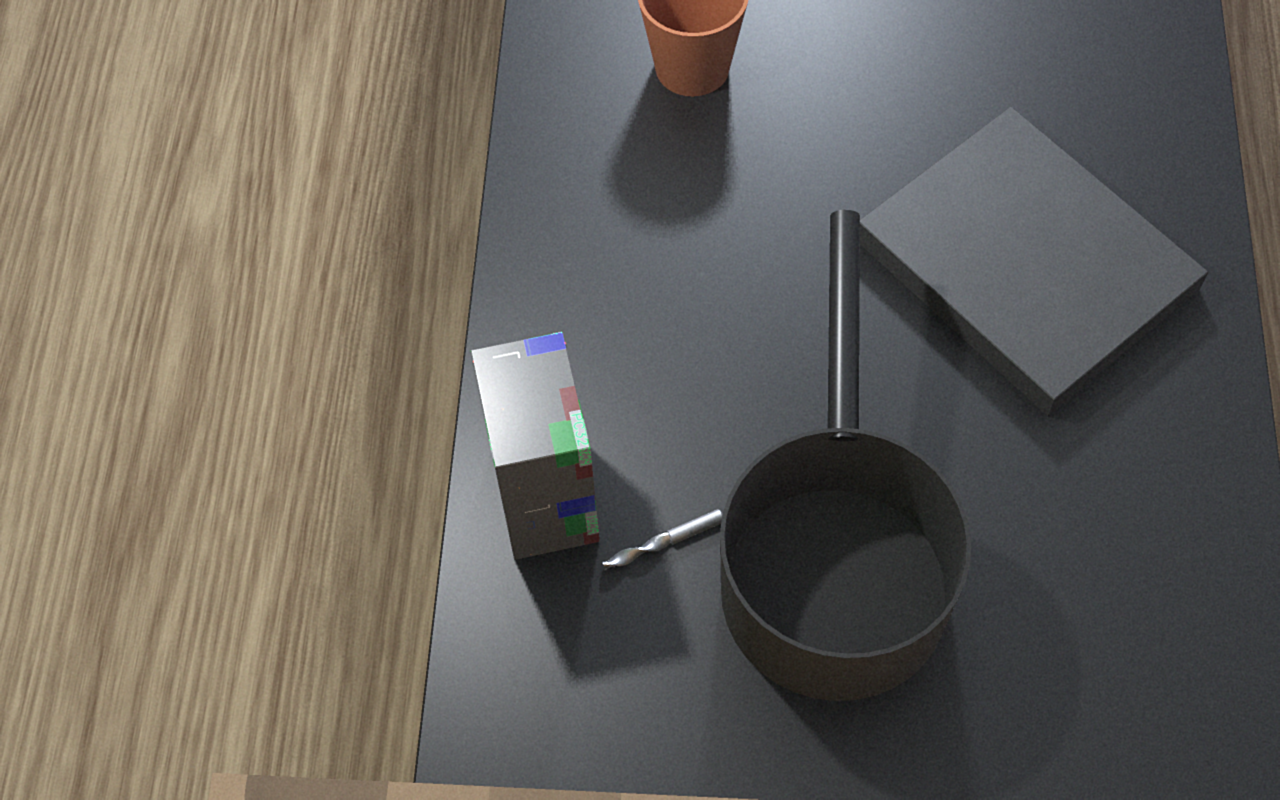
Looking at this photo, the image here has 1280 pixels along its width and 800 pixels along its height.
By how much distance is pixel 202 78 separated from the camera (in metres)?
2.480

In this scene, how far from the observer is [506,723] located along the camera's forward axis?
1.251 meters

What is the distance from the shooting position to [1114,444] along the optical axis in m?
1.344

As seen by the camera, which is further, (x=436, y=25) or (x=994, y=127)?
(x=436, y=25)

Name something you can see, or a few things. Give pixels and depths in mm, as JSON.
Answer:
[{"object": "cup", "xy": [692, 52], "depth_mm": 1440}]

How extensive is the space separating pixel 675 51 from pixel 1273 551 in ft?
1.977

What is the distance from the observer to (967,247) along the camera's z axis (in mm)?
1397

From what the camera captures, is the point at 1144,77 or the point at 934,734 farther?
the point at 1144,77

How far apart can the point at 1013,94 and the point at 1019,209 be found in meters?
0.139

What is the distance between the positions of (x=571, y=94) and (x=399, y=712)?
2.767 feet

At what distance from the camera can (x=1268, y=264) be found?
7.555 ft

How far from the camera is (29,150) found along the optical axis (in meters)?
2.428

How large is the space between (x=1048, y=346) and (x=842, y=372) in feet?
0.630

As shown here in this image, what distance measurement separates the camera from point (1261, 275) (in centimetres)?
229.5

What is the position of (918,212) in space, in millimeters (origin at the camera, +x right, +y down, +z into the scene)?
(221, -149, 1413)

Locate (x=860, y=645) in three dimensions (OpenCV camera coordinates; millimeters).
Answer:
(157, 175, 1268)

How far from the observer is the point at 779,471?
1.277 meters

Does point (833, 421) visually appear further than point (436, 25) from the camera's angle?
No
